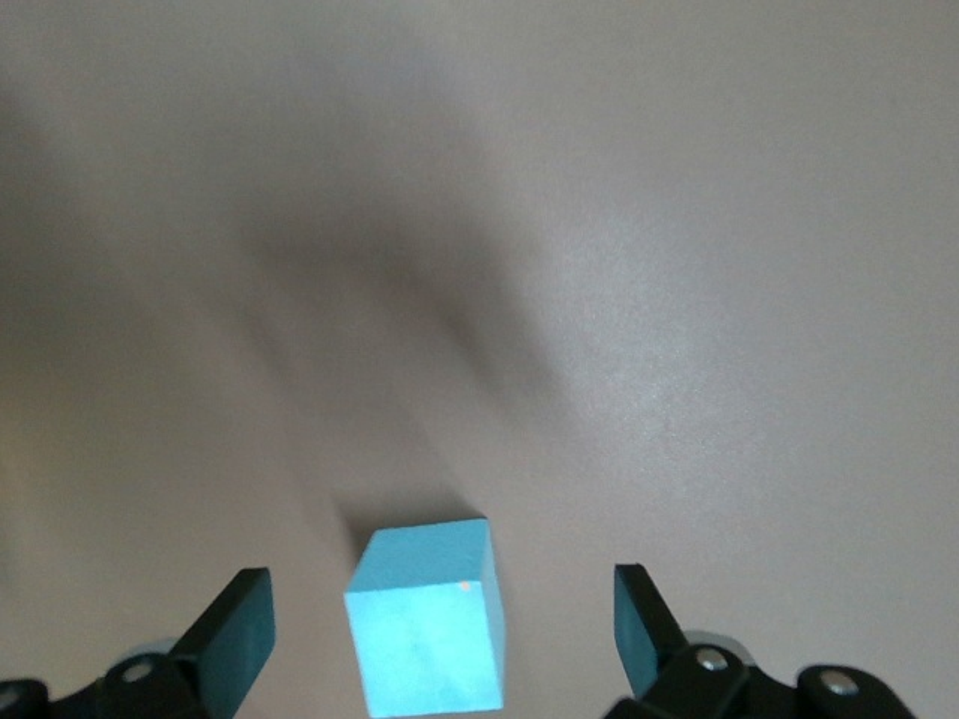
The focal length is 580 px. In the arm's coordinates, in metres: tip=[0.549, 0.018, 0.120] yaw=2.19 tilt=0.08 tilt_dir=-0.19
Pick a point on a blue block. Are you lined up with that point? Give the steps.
Blue block: pixel (424, 607)
Going straight down, the gripper lands at: (473, 440)
Error right in the picture ≈ -0.017 m
Error up in the picture ≈ -0.057 m
Picture right, in the arm's axes = (cos(yaw), sin(yaw)) = (cos(2.19), sin(2.19)) = (-0.580, 0.814)
Picture up, in the arm's axes = (-sin(yaw), cos(yaw)) = (-0.814, -0.580)
Move = error right * picture right + error up * picture up = -0.017 * (-0.580, 0.814) + (-0.057) * (-0.814, -0.580) = (0.056, 0.019) m
Target = tip + move = (0.549, 0.018) + (0.056, 0.019) = (0.605, 0.037) m
Distance to move = sqrt(0.056^2 + 0.019^2) = 0.059 m
Lined up (within 0.02 m)? 0.059 >= 0.02, so no
